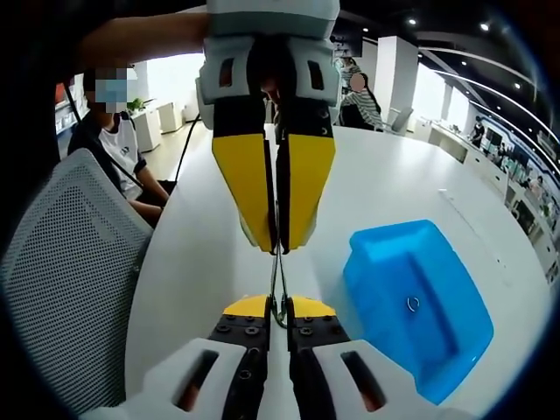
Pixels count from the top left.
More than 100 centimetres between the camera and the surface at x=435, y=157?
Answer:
no
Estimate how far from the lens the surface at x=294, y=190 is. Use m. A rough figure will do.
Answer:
0.07 metres
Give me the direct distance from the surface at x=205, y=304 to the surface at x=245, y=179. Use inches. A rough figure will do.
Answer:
5 inches
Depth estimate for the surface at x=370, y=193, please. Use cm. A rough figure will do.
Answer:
29 centimetres
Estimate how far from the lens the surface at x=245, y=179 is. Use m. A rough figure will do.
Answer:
0.07 metres
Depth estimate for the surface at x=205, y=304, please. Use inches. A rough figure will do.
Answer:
6 inches
